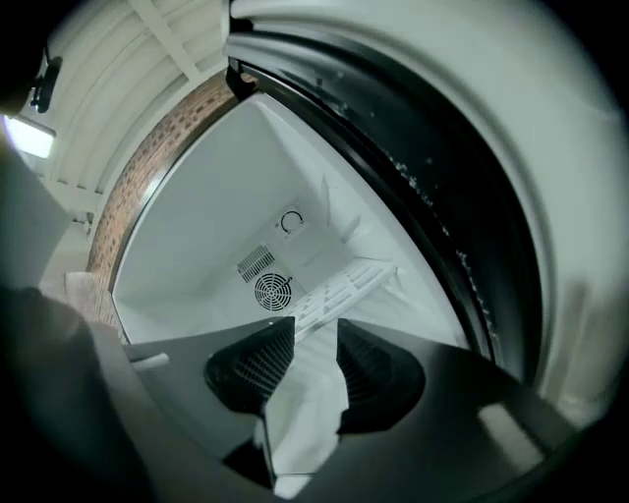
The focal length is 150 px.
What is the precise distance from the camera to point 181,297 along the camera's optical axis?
25.9 centimetres

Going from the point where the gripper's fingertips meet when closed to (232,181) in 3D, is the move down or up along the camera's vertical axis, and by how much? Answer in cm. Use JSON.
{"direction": "up", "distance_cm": 13.8}

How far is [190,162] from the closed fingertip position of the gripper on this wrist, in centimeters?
18.1

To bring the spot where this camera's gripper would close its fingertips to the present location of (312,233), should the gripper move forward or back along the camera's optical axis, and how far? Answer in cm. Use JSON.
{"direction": "forward", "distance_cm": 19.2}

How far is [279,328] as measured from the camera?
8.4 cm

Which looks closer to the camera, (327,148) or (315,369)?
(327,148)

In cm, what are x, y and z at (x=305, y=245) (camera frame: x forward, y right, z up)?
(30.0, -2.0, 0.7)

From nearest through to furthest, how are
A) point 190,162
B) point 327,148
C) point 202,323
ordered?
point 327,148 → point 190,162 → point 202,323

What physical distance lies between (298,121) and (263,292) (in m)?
0.296

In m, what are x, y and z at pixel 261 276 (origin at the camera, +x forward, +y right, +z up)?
(0.302, -0.113, -0.060)

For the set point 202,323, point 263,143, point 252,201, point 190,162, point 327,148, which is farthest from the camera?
point 202,323

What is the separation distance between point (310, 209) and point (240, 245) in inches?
6.87

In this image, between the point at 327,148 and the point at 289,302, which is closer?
the point at 327,148

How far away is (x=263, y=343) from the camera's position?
67mm

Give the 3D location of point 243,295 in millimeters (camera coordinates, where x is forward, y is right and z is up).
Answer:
(312, -164, -107)

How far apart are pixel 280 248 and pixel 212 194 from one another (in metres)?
0.171

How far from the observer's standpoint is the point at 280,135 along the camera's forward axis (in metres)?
0.118

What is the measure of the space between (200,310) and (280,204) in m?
0.313

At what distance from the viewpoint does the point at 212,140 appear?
108mm

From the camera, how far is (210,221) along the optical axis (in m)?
0.193

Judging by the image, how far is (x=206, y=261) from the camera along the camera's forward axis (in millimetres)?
271

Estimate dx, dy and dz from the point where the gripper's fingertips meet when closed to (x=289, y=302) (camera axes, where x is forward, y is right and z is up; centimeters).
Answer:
(18.7, -4.6, -5.8)

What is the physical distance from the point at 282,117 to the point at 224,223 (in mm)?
189

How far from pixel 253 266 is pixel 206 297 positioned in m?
0.162

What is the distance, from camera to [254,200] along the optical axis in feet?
0.741

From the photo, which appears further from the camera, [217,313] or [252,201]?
[217,313]

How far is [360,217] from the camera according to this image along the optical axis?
11.2cm
